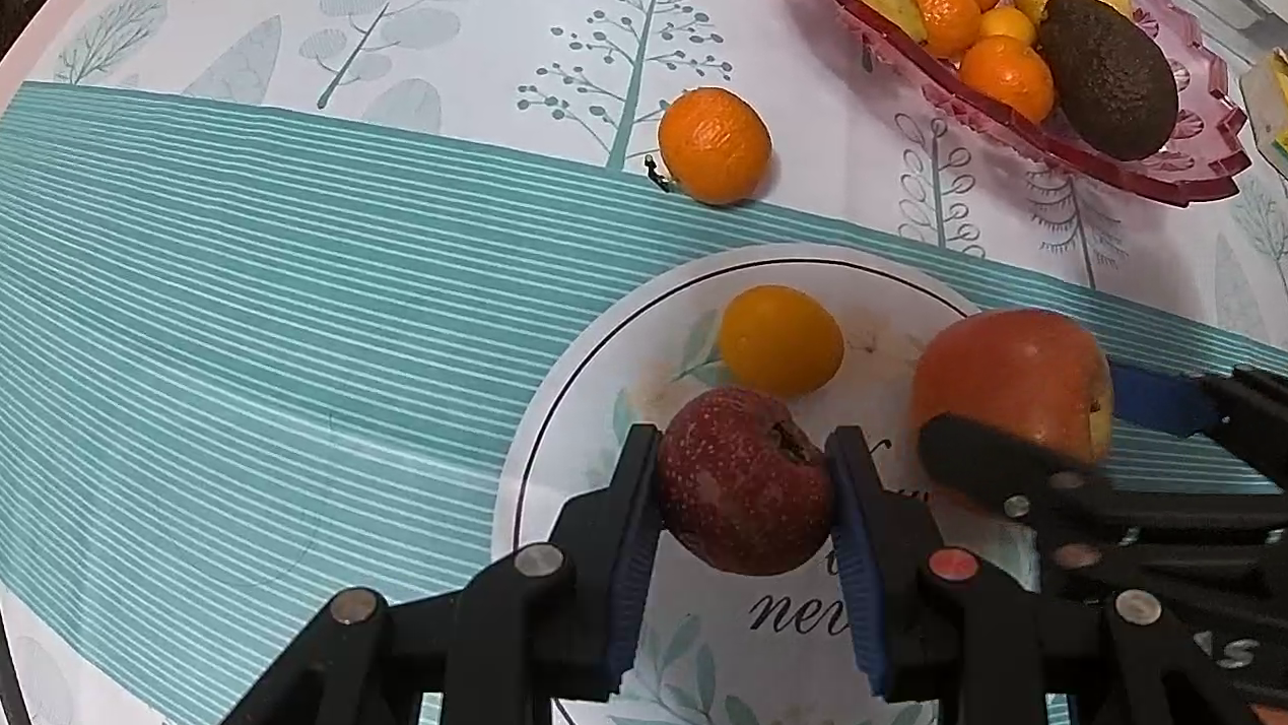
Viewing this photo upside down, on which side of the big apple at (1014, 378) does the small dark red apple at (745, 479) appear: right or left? right
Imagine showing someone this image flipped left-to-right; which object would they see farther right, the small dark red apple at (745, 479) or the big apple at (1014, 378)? the small dark red apple
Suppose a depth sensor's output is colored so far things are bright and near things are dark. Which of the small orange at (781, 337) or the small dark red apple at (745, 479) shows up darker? the small dark red apple
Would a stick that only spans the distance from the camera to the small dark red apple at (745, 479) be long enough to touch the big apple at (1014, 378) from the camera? no
